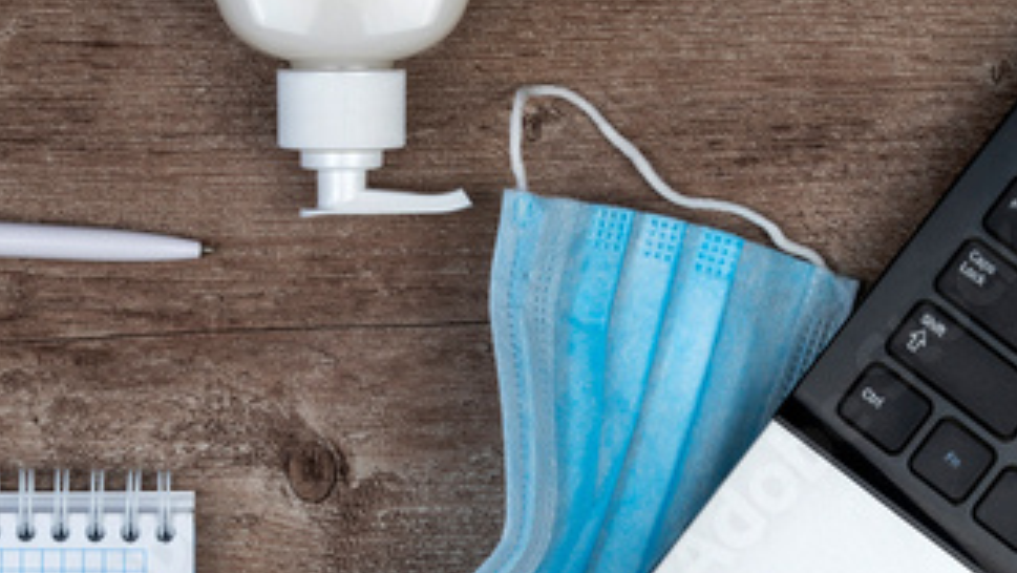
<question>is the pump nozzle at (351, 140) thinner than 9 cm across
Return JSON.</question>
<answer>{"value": true}</answer>
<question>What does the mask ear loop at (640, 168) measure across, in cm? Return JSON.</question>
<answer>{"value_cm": 0.4}</answer>
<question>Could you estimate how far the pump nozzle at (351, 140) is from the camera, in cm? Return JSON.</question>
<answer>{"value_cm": 50.1}</answer>
